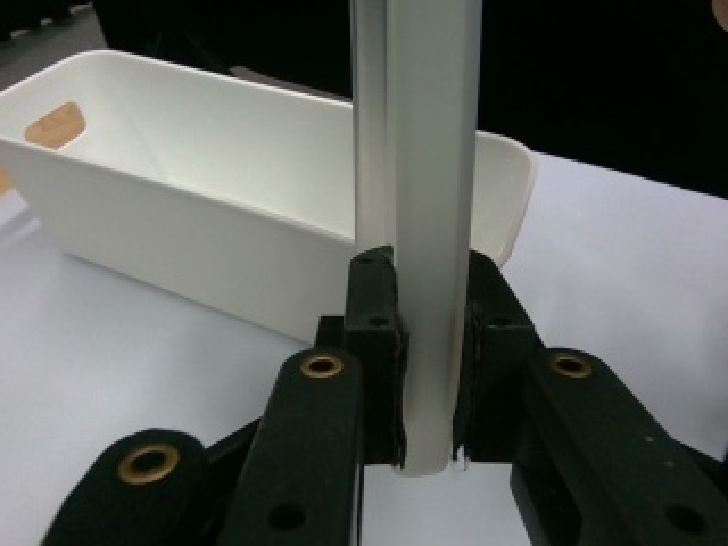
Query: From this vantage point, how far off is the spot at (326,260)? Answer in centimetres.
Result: ~20.5 cm.
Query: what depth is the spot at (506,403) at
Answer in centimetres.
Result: ~7.8 cm.
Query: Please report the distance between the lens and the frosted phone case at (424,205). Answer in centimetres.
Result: ~6.9 cm.
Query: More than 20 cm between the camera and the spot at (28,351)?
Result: Yes.
